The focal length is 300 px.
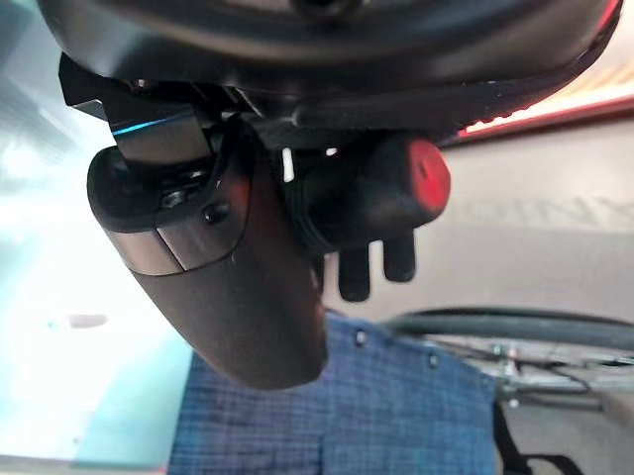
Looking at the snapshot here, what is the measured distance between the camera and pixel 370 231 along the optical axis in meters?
0.08

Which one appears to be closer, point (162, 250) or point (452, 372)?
point (162, 250)

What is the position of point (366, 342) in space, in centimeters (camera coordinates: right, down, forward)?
(5.1, 9.7, 30.2)

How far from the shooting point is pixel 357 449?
0.839 ft

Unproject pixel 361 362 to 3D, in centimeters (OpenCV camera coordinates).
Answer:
(4.4, 11.2, 28.9)

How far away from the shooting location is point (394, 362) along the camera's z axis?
1.039ft

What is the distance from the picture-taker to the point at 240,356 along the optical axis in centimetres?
8.3

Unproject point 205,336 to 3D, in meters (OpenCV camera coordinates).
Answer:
(-0.028, 0.023, 0.076)

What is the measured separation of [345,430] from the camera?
0.833 feet

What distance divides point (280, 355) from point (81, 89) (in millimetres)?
78

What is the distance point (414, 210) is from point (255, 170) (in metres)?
0.04

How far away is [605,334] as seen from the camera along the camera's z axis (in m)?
0.29

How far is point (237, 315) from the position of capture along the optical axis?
7.1 centimetres

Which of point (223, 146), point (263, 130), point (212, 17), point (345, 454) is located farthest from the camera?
point (345, 454)

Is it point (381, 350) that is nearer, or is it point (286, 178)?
point (286, 178)

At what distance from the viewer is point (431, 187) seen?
0.07m

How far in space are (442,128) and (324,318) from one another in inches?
2.74

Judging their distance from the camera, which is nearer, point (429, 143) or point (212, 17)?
point (212, 17)

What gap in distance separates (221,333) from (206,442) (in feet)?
0.51

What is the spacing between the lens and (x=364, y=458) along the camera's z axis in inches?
10.15

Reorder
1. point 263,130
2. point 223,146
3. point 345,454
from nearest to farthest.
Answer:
point 223,146 → point 263,130 → point 345,454

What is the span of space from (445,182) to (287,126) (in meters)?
0.04

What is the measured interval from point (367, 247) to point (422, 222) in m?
0.07
